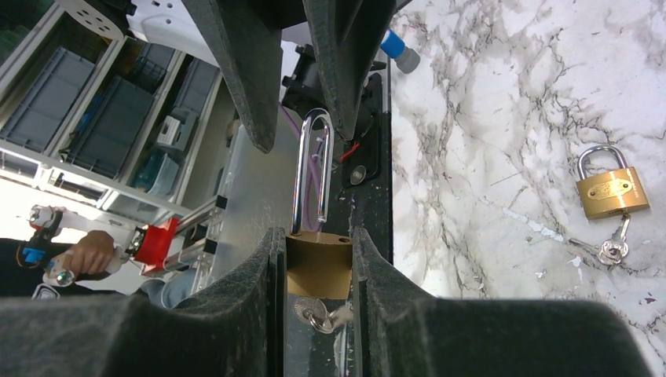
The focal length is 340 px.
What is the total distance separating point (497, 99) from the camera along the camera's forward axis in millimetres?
368

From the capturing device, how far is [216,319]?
5.3 cm

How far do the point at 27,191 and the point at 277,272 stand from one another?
2394 millimetres

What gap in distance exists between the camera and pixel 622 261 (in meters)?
0.236

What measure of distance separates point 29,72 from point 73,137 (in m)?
0.427

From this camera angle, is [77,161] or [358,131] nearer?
[358,131]

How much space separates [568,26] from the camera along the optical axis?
33.8 centimetres

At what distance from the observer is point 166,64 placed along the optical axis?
88.99 inches

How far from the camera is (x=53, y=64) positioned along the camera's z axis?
1.763m

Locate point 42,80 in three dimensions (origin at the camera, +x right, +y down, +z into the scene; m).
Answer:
(-1.491, -0.560, 1.715)

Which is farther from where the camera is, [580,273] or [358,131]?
[358,131]

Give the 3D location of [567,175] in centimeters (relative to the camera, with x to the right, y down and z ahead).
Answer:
(19.7, -1.3, 28.6)

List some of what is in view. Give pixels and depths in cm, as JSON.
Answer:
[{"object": "held padlock", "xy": [318, 262], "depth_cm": 13.5}, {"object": "spare padlock", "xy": [612, 192], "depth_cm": 24.6}]

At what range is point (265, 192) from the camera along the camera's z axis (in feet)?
2.313

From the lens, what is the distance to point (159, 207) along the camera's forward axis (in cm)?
210.1

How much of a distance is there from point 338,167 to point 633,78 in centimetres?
35.9

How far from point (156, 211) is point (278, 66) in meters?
2.306

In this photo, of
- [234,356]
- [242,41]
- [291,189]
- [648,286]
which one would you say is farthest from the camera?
[291,189]
